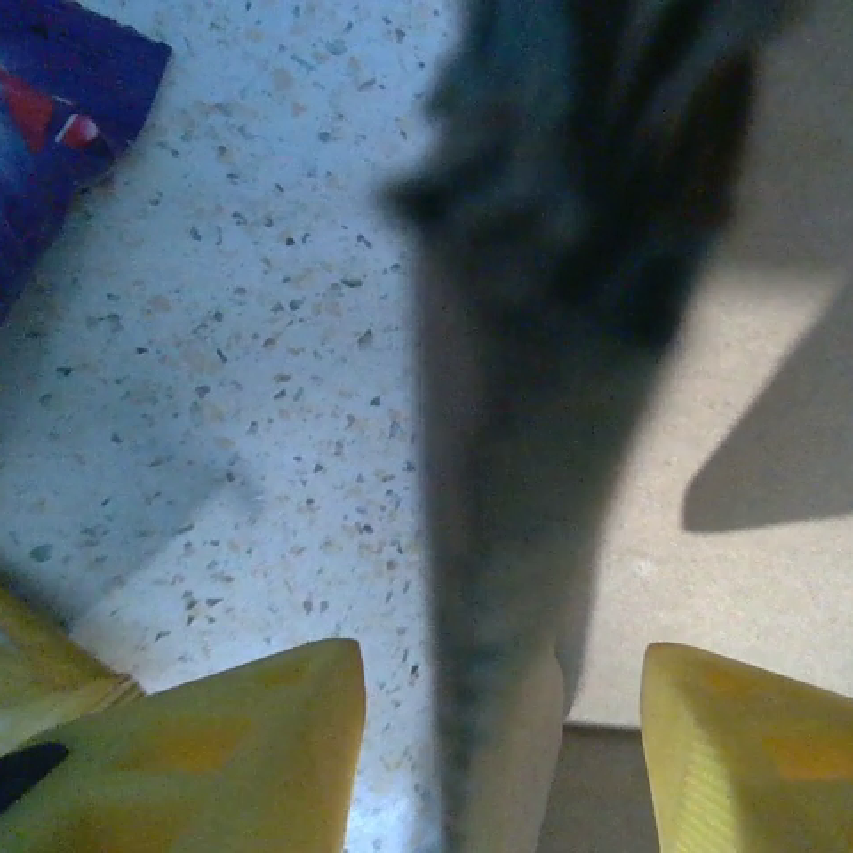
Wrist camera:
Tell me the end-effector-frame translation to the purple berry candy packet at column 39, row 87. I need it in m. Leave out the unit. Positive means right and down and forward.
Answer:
(-0.073, -0.071, +0.051)
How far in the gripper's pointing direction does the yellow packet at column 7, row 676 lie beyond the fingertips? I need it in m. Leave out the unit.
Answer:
0.013
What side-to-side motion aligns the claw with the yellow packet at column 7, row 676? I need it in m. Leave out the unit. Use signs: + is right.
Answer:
-0.081
